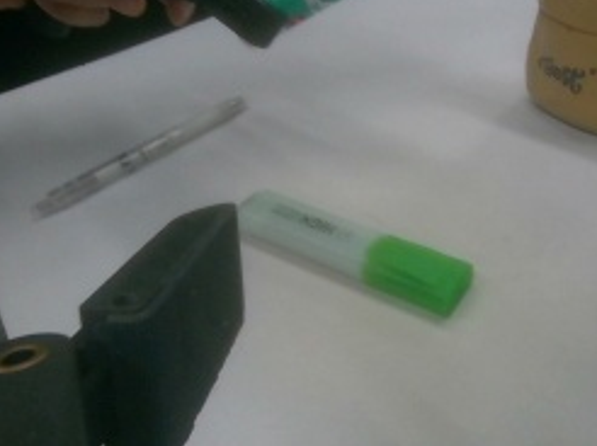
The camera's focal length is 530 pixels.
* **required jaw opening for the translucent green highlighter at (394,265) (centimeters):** 2.1
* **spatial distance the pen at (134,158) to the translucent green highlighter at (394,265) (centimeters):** 19.7
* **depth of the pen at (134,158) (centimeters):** 32.2
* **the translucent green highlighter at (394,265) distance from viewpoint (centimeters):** 21.4
